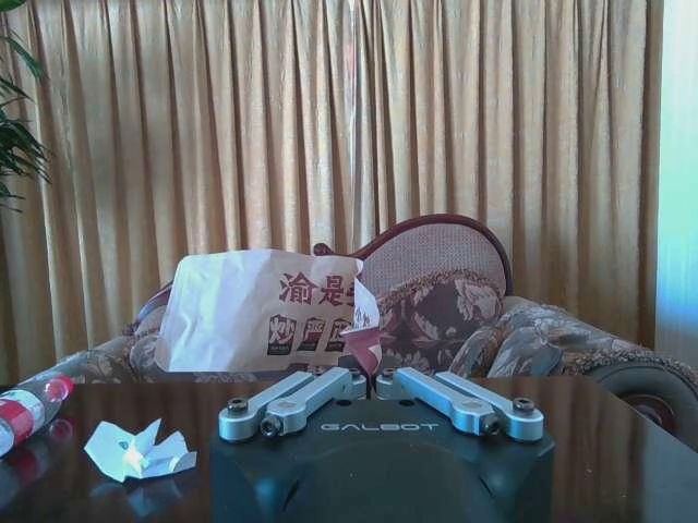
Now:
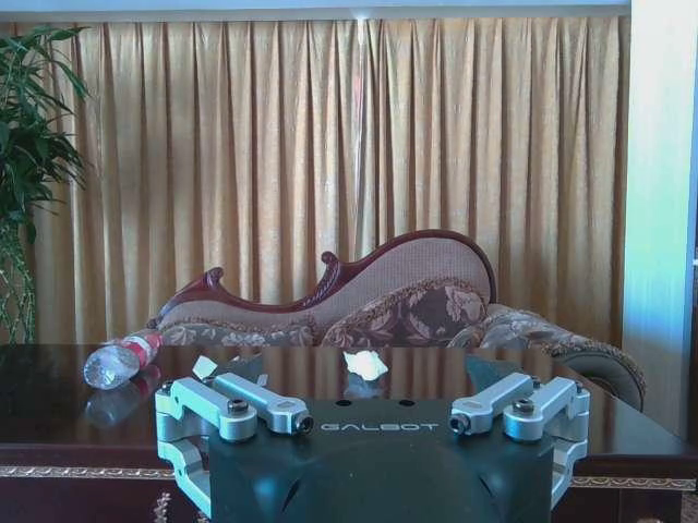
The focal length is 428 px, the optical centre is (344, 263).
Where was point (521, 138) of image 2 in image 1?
[535, 108]
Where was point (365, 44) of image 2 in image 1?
[357, 7]
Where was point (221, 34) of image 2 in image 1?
[195, 2]
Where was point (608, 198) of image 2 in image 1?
[634, 172]
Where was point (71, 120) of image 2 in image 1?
[35, 106]
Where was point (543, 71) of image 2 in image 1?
[559, 29]
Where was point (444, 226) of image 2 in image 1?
[451, 209]
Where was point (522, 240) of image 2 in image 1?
[539, 221]
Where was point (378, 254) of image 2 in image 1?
[379, 244]
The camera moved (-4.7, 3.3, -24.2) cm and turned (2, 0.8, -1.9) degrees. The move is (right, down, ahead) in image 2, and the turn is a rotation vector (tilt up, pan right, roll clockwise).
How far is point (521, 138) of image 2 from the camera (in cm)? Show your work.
Match in image 1: (535, 108)
Lens distortion: small
Without the rotation = (535, 108) rotated by (-2, -0.8, 1.9) degrees = (530, 132)
Parallax in x = 530 - 521 = 9 px, too small to triangulate
Estimated depth ≈ 260.7 cm
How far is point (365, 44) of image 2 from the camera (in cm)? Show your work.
Match in image 1: (357, 7)
Lens distortion: small
Without the rotation = (357, 7) rotated by (-2, -0.8, 1.9) degrees = (359, 27)
Parallax in y = 27 - 44 = -17 px
Pixels from centre = 27 - 263 = -236 px
Depth = (focal length × move down - pixels from centre × move ahead) / parallax = (428 × 3.3 - (-236) × (-24.2)) / (-17) = (1412.4 - 5711.2) / (-17) = -4298.8 / (-17) = 252.9 cm
